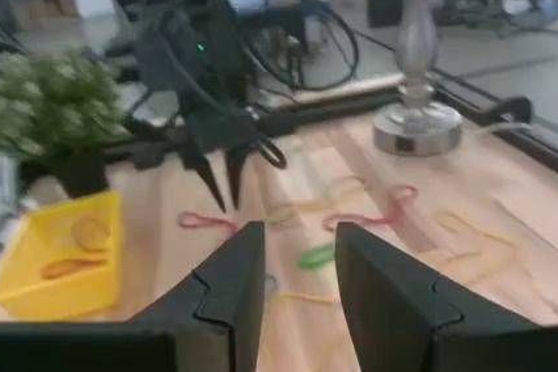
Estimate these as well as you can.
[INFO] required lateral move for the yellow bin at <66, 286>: Left.
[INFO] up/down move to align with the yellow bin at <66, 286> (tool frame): Down by 0.18m.
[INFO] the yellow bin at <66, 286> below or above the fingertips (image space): Below.
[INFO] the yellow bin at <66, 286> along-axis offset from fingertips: 0.23m.
